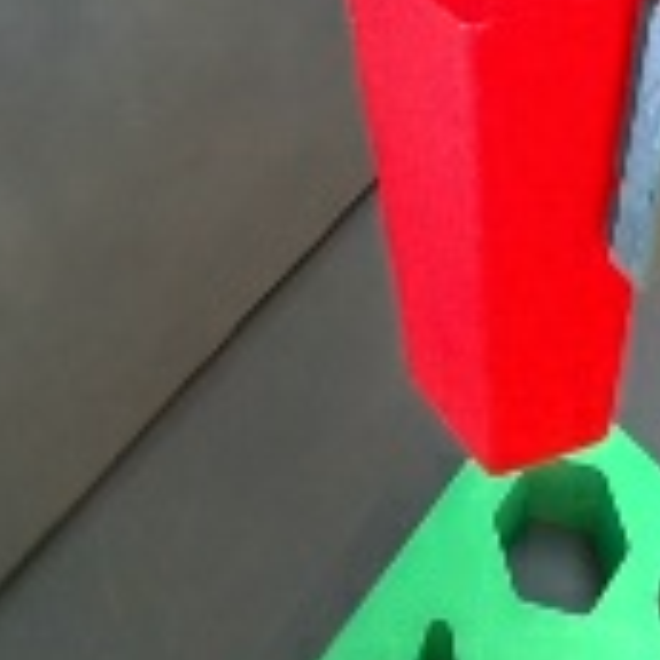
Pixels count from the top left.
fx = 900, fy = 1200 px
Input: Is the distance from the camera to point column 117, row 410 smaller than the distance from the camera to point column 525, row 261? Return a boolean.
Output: false
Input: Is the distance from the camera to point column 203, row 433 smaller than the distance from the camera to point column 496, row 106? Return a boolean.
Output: false
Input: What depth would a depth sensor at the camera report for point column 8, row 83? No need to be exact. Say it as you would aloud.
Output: forty-one centimetres
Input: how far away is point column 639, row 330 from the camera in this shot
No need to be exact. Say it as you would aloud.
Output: forty-three centimetres
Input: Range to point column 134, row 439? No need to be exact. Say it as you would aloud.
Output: forty-four centimetres
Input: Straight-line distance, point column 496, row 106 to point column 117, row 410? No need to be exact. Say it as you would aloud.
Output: thirty-five centimetres
